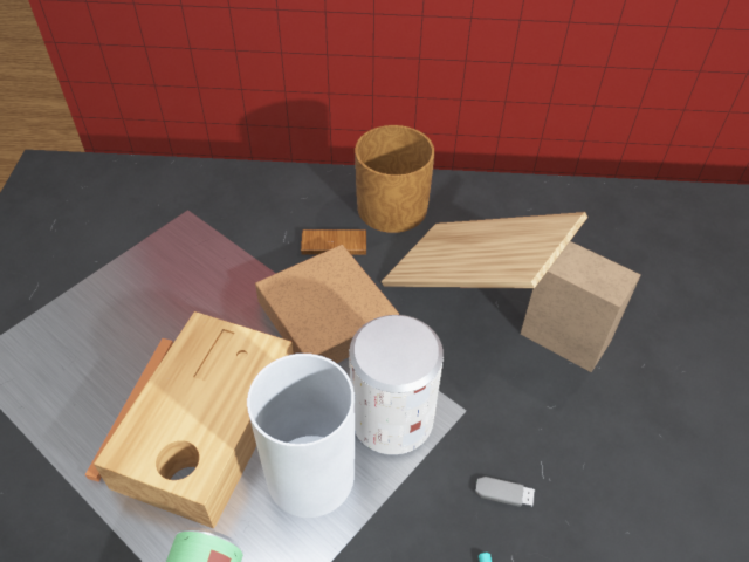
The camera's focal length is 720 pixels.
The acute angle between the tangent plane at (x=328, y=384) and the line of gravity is 0 deg.
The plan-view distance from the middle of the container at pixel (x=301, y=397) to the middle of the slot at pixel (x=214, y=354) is 12.6 cm.
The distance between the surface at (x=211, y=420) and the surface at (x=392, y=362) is 16.1 cm.
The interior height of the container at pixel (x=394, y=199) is 8.2 cm.
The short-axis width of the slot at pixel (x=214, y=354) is 1.2 cm.
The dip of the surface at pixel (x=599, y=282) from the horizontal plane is 0 deg.
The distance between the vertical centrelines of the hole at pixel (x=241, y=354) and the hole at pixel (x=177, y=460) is 10.8 cm.
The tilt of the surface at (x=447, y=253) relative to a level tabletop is 35 deg.
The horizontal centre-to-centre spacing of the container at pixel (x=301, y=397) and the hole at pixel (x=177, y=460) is 10.2 cm.
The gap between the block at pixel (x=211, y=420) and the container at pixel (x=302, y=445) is 1.7 cm.
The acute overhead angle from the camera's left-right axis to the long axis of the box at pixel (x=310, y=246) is 1 deg.
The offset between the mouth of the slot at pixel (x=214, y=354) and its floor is 0.3 cm.
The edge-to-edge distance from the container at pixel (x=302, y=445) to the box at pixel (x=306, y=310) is 6.0 cm.
